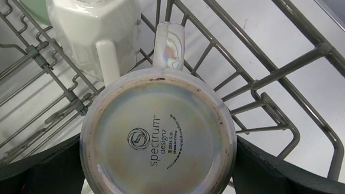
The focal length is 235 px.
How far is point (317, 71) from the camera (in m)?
0.361
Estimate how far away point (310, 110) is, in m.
0.130
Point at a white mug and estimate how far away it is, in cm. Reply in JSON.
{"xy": [92, 16], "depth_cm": 17.4}
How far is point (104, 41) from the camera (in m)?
0.194
